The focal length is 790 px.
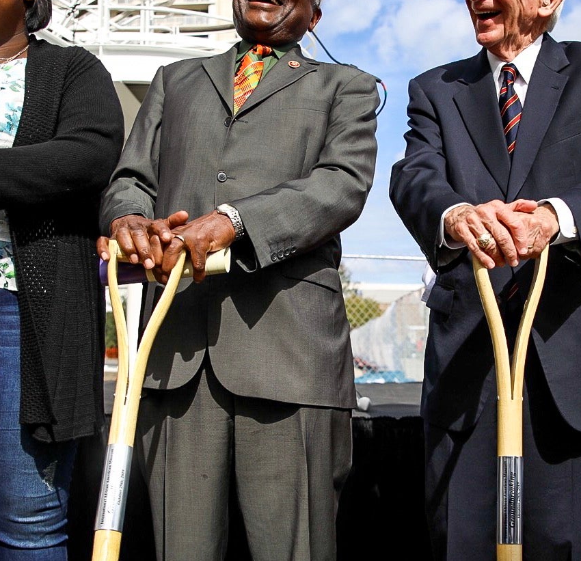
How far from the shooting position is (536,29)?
1.99m

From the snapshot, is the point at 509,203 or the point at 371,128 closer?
the point at 509,203

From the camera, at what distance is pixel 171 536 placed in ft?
5.88

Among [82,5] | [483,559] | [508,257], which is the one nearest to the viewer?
[508,257]

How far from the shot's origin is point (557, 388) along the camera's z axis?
1.75 metres

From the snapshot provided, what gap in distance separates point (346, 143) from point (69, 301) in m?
0.76

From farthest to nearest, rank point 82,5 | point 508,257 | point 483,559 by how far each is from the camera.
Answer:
point 82,5 > point 483,559 > point 508,257

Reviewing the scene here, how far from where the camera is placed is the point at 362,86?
6.71ft

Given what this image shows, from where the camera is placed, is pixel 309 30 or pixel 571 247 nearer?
pixel 571 247

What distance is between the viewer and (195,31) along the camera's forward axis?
30.1 ft

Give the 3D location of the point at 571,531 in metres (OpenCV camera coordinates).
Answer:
(0.62, 0.56, 1.77)

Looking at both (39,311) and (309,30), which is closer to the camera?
(39,311)

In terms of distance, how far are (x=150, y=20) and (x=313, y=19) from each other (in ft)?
21.1

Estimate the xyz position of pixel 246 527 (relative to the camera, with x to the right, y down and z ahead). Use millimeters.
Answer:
(-103, 576, 1815)

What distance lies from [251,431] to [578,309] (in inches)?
30.9

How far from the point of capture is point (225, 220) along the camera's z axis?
1656mm

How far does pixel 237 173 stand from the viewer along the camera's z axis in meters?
1.88

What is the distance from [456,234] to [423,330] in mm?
6550

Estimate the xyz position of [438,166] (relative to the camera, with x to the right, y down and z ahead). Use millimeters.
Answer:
(360, -278, 1959)

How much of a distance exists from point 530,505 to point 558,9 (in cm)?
119

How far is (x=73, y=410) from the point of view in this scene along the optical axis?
1.77m

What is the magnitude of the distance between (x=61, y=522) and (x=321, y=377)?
70 cm

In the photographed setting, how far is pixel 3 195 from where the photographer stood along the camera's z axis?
1.69 meters
